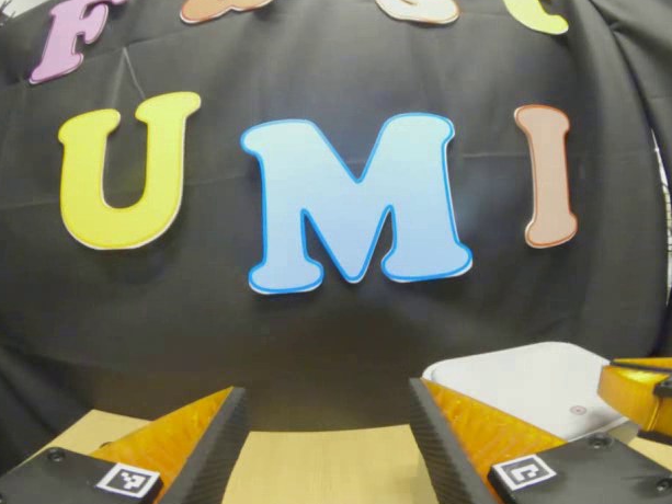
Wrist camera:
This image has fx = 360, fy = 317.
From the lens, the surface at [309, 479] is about 537 millimeters away.
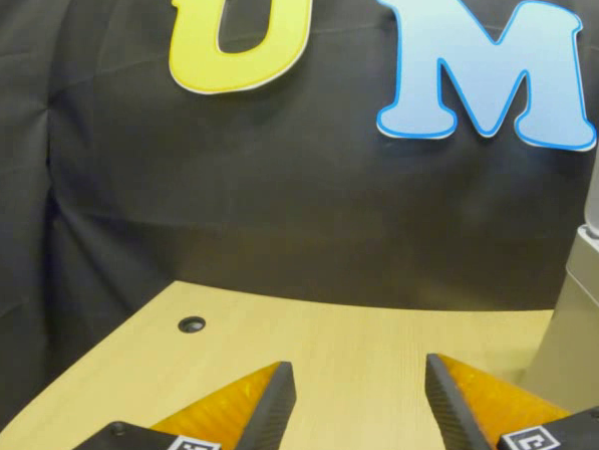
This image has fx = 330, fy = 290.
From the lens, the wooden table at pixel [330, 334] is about 628 millimeters away.
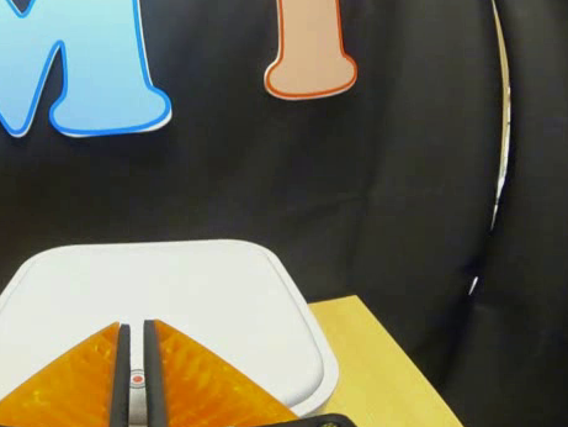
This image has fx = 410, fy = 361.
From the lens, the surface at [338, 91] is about 546 millimeters away.
